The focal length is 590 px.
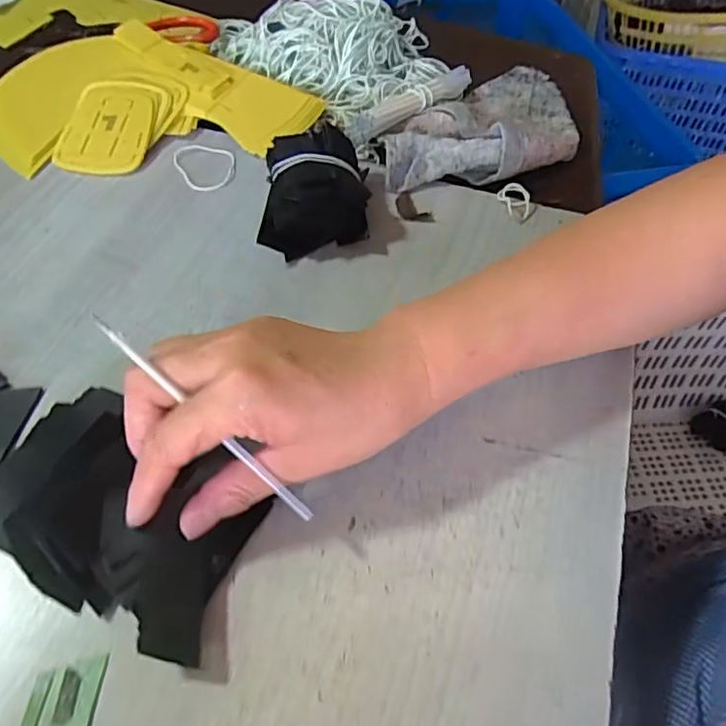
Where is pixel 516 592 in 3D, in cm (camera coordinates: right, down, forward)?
(6.9, 10.3, 27.4)

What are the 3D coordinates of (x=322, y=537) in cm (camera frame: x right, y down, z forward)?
(-1.9, 8.3, 28.7)

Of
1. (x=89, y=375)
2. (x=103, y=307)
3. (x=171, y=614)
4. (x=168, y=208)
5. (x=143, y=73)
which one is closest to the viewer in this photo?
(x=171, y=614)

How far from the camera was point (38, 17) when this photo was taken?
61.3 centimetres

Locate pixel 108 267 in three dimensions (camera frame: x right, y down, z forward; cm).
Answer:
(-17.0, -6.4, 39.1)

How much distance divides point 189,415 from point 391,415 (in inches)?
3.39

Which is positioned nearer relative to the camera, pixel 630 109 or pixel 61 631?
pixel 61 631

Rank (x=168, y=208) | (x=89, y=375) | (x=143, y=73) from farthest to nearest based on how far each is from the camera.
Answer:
(x=143, y=73), (x=168, y=208), (x=89, y=375)

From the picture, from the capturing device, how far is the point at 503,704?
250 millimetres

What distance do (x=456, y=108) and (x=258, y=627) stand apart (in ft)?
1.314

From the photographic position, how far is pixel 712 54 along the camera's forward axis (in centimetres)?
146.1

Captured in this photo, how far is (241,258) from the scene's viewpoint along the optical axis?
15.61 inches

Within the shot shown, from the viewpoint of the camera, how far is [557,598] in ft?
0.893

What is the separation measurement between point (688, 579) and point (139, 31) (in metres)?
0.603

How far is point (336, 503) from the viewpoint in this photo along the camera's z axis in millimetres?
296

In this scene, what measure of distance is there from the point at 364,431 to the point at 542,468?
10.9 cm

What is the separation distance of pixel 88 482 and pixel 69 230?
214mm

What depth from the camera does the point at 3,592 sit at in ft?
0.885

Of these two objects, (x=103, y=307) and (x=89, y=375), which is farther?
(x=103, y=307)

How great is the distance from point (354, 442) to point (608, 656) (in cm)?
14.1

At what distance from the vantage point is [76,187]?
0.437 m

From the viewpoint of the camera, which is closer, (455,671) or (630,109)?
(455,671)

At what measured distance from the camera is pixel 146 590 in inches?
10.09
